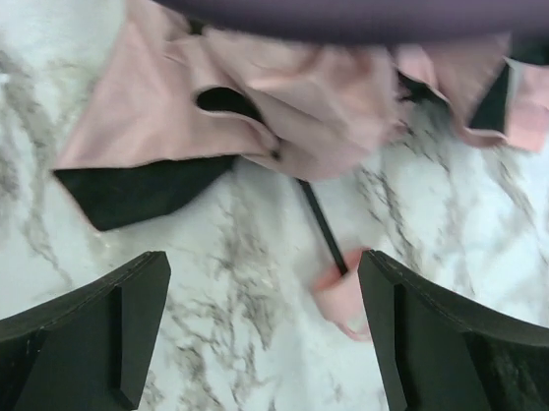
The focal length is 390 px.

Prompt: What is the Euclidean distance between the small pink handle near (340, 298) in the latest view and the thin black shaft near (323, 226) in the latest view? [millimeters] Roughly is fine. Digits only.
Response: 53

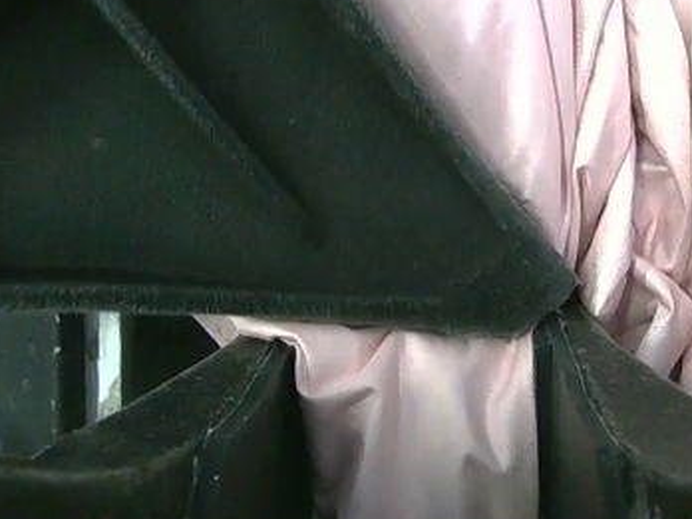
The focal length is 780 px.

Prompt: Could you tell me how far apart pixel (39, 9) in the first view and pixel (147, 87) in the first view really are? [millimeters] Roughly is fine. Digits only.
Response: 85

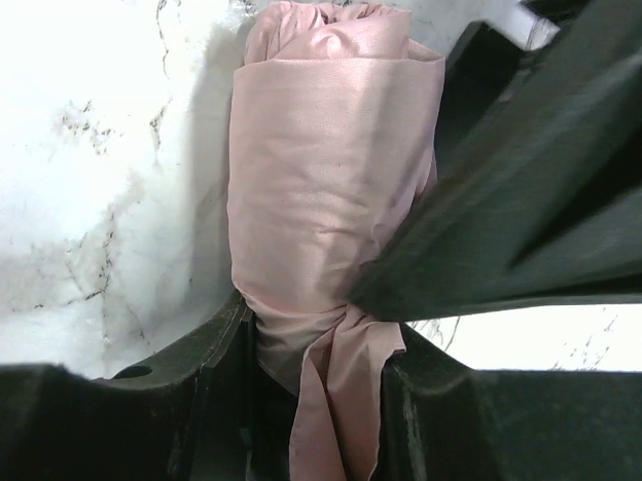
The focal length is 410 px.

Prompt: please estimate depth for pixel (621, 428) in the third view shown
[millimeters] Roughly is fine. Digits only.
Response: 31

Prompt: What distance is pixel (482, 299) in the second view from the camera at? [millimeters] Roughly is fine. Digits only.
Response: 110

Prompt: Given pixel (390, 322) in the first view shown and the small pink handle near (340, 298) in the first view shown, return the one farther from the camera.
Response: small pink handle near (340, 298) in the first view shown

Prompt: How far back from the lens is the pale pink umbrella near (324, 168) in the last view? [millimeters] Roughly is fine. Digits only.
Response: 106

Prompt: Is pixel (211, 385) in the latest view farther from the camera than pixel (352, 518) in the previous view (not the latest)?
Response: no

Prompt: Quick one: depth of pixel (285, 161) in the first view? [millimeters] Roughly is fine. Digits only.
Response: 204

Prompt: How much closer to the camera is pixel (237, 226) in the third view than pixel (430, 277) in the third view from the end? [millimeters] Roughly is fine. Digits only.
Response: 166

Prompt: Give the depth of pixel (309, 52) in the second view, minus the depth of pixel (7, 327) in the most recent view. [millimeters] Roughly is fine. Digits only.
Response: -24

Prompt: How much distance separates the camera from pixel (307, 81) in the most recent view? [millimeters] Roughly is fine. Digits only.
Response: 105

